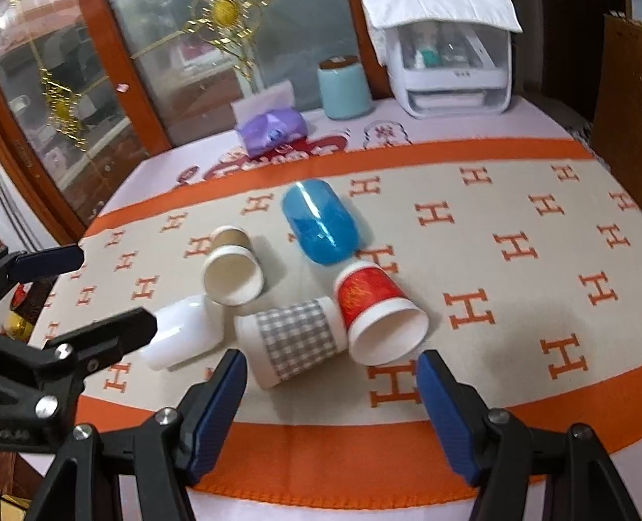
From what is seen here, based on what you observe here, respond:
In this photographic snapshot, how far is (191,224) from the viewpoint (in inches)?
19.85

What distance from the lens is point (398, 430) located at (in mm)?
227

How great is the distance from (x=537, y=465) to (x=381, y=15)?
61.0cm

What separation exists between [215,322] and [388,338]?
179mm

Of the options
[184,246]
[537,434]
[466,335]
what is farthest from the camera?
[184,246]

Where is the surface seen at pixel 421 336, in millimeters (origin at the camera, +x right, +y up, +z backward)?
(90, -68, -265)

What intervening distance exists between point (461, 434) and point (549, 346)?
9.54 inches

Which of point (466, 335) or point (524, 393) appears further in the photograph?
point (466, 335)

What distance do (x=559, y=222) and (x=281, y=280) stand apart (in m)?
0.38

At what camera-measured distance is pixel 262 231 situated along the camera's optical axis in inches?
17.36

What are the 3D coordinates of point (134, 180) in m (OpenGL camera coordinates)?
(-0.531, 0.233, -0.753)

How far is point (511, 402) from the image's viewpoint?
213 millimetres

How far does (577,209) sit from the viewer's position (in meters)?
0.33

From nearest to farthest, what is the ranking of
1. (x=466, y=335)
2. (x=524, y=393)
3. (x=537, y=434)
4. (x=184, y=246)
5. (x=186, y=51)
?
(x=537, y=434)
(x=524, y=393)
(x=466, y=335)
(x=184, y=246)
(x=186, y=51)

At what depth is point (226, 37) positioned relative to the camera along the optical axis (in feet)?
2.00

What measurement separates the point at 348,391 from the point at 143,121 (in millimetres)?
914

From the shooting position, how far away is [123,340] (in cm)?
10.6

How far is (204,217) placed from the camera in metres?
0.51

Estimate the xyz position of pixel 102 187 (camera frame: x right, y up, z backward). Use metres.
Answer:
(-1.117, 0.385, -1.272)

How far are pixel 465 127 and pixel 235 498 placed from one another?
67.7 cm

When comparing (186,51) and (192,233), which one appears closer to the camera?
(192,233)

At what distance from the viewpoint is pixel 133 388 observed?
311 millimetres

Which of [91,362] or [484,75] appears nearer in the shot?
[91,362]
